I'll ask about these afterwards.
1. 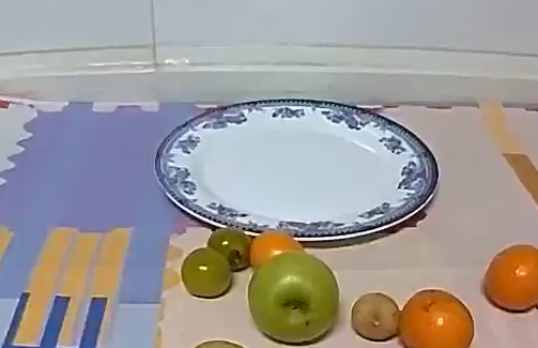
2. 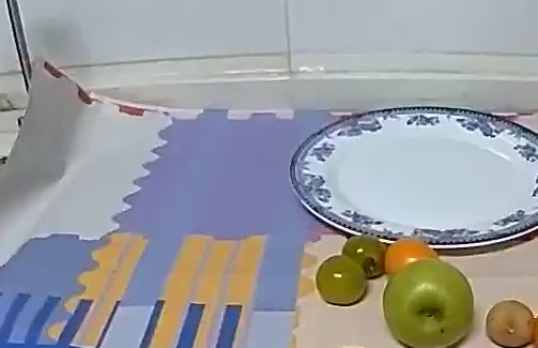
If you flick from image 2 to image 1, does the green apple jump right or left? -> left
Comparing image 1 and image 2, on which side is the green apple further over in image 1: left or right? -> left
